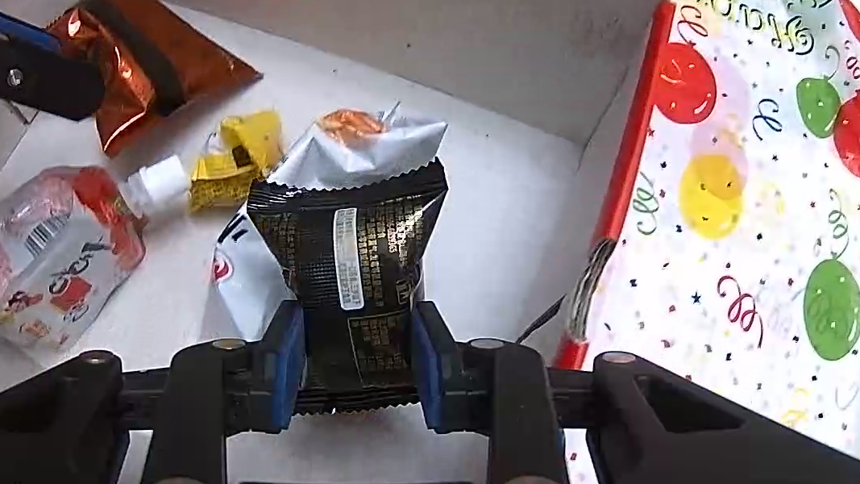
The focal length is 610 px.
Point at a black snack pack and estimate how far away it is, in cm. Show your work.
Pixel: (355, 254)
Opposite edges: (345, 189), (369, 386)
Span in the image = sqrt((369 - 345)^2 + (386 - 189)^2) = 198 px
True span: about 4.9 cm
Depth = focal length * true span / span in the image = 610 * 4.9 / 198 = 15.1 cm
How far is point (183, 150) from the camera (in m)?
0.28
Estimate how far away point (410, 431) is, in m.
0.23
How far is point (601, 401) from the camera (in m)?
0.08
